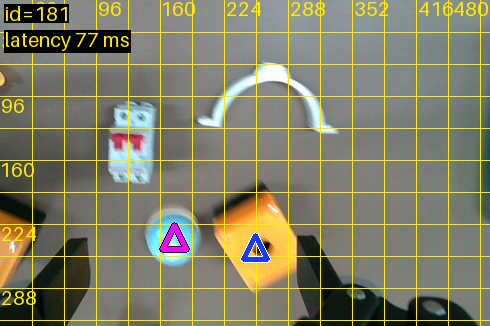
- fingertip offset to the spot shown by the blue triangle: 0.055m right, 0.107m down, 0.203m forward
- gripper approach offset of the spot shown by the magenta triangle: 0.217m
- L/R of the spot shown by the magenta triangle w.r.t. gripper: Left
